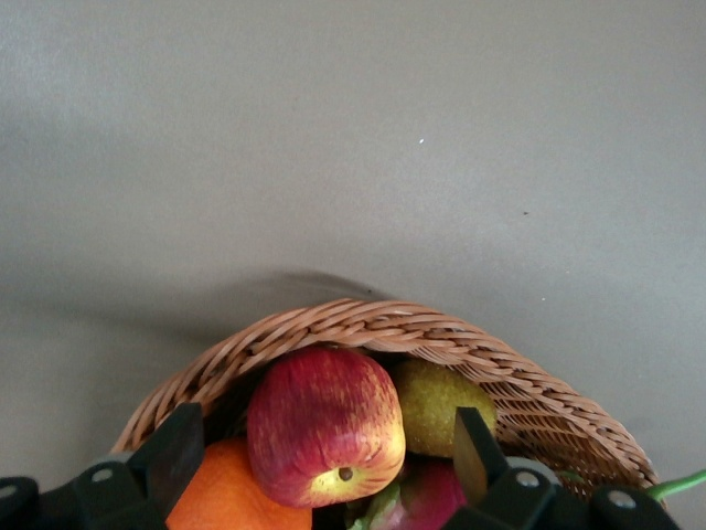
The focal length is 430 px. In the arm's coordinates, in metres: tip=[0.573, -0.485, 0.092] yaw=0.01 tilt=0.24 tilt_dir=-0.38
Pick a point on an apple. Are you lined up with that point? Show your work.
Apple: pixel (325, 425)
Where the gripper would land: (328, 427)
Offset right in the picture: about 0.000 m
Offset up in the picture: about 0.000 m
Picture right, in the arm's axes = (cos(yaw), sin(yaw)) = (cos(0.01), sin(0.01)) = (1.000, 0.010)
Picture up, in the arm's axes = (-sin(yaw), cos(yaw)) = (-0.010, 1.000)
Move = offset right * picture right + offset up * picture up = 0.000 * (1.000, 0.010) + 0.000 * (-0.010, 1.000) = (0.000, 0.000) m
Goal = tip + move = (0.573, -0.485) + (0.000, 0.000) = (0.573, -0.485) m
Length of the move = sqrt(0.000^2 + 0.000^2) = 0.000 m
Lined up (within 0.02 m)? 0.000 < 0.02, so yes
